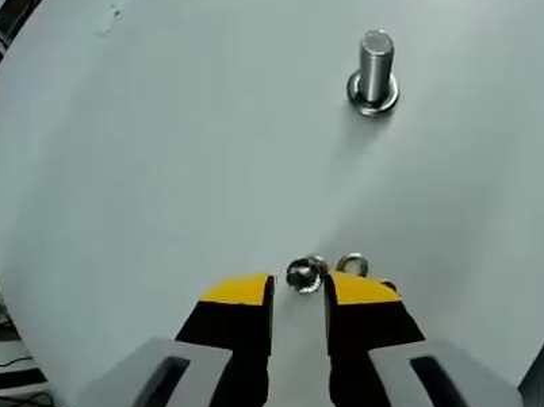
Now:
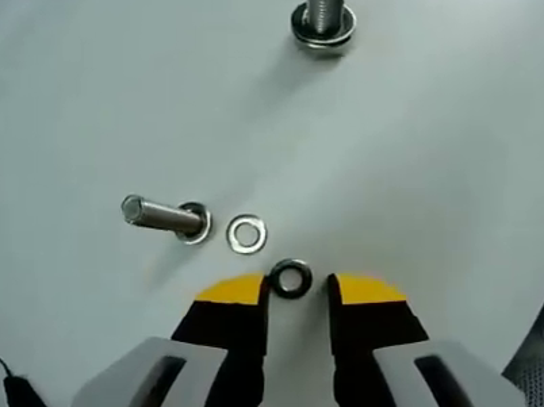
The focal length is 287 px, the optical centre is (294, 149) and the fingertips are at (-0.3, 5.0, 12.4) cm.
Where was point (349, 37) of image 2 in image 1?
[396, 99]
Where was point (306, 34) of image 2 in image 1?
[360, 103]
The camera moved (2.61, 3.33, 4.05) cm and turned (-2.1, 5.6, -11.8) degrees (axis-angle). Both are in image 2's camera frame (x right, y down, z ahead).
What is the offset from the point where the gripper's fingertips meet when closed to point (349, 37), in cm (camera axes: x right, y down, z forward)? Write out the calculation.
In image 1: (396, 99)
Lens distortion: too large to triangulate
Depth by eye ≈ 14.4 cm
Right of the camera ≈ 3.0 cm
Down from the camera ≈ -6.0 cm
From the fingertips = (right, down, depth) - fingertips = (3.0, -6.0, 14.4) - (-0.3, 5.0, 12.4) = (3.3, -11.0, 2.0) cm
If I closed now, would that point be between the fingertips? no
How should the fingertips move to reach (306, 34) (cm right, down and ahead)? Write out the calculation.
In image 1: (360, 103)
Lens distortion: too large to triangulate
Depth by eye ≈ 14.3 cm
Right of the camera ≈ 0.6 cm
Down from the camera ≈ -6.1 cm
From the fingertips = (right, down, depth) - fingertips = (0.6, -6.1, 14.3) - (-0.3, 5.0, 12.4) = (0.9, -11.1, 1.9) cm
If I closed now, would that point be between the fingertips? no
